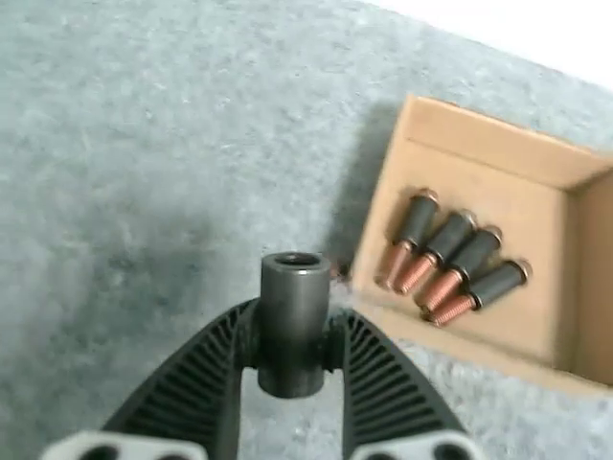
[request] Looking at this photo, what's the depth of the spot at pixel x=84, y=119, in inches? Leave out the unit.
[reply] 12
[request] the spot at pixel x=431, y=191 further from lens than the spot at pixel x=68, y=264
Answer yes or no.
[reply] Yes.
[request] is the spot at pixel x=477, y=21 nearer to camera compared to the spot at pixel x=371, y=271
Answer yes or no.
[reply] No.
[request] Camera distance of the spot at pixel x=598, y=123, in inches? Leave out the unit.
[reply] 14
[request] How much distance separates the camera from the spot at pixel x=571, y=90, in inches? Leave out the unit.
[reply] 15
